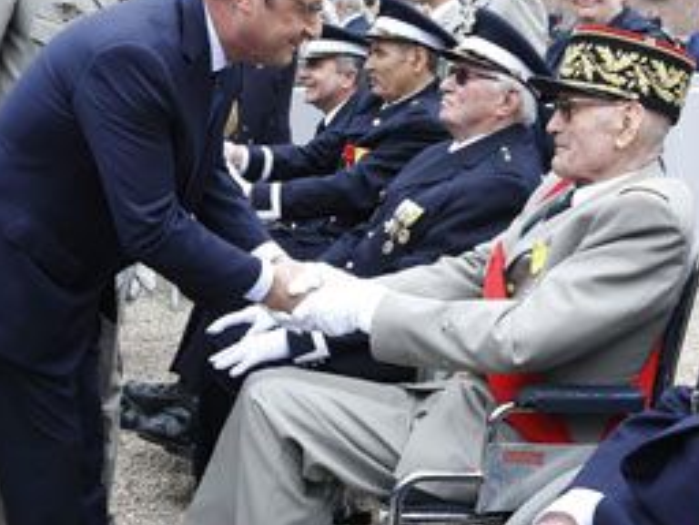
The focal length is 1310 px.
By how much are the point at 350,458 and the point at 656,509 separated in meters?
1.00

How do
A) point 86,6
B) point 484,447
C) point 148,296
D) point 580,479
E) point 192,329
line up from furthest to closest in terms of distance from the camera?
point 148,296 > point 192,329 > point 86,6 > point 484,447 > point 580,479

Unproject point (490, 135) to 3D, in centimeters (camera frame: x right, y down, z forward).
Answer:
(43, -39, 410)

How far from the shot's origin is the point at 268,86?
6.29 metres

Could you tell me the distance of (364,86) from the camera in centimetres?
607

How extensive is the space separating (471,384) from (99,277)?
97 centimetres

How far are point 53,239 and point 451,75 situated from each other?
1491mm

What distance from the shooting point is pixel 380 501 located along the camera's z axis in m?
3.32

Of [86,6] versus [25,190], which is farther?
[86,6]

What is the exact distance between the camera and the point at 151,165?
2.98 meters

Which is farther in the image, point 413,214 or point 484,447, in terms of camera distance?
point 413,214

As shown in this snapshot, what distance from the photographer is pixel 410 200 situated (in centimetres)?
415

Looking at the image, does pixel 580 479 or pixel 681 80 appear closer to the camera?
pixel 580 479

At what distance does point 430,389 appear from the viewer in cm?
363

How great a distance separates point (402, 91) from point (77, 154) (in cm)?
209

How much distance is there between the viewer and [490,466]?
2962 millimetres

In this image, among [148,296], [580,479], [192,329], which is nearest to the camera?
[580,479]

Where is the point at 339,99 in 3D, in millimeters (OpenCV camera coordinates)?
(-46, -760, 6128)

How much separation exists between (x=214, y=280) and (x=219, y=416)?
1.33m

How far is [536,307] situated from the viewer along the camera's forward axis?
2.94m

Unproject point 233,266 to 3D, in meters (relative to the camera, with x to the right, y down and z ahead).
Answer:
(-0.28, 0.01, 3.14)

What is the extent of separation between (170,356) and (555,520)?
4340 millimetres

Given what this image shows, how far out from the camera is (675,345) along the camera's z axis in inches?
121
